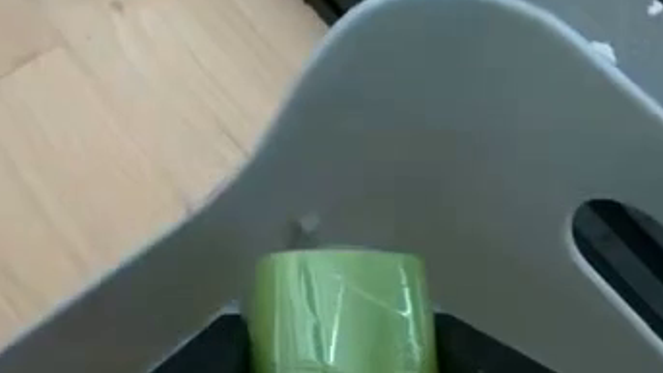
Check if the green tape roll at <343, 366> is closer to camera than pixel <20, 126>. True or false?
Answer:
True.
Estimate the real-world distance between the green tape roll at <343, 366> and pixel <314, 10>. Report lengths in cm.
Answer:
11.5 cm.
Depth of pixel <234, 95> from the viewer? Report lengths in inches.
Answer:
6.4 in.
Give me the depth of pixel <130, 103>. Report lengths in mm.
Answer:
158 mm.
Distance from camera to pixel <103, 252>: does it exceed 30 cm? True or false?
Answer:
False.
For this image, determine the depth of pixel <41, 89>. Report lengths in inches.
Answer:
6.1 in.
